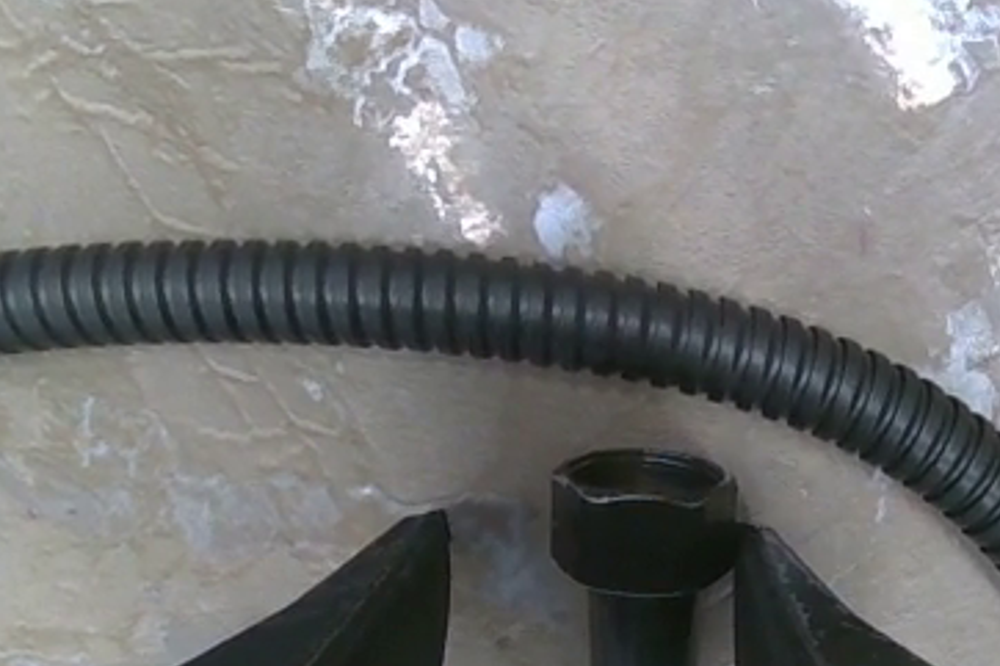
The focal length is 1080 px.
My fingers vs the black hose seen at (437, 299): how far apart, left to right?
I'd say 1.9 cm to the left.
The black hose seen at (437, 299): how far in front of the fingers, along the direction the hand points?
Approximately 1.8 cm.
